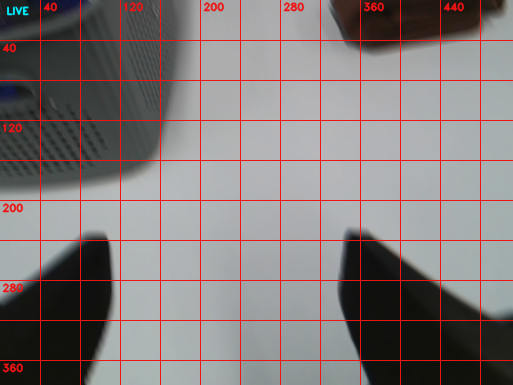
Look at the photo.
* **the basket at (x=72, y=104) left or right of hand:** left
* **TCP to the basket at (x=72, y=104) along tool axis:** 26.6 centimeters
